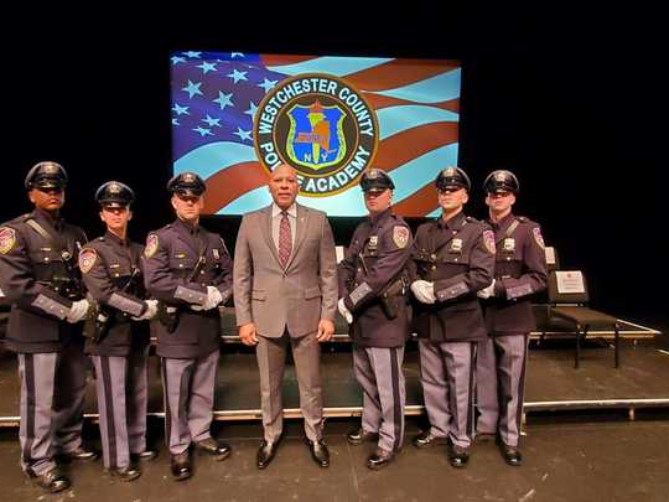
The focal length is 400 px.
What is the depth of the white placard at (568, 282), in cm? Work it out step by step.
Opposite edges: (556, 282), (584, 282)
Physical size ≈ 30.6 cm
Apparent size = 584 − 556 = 28 px
Distance from the camera = focal length × physical size / apparent size = 400 × 30.6 / 28 = 437.1 cm
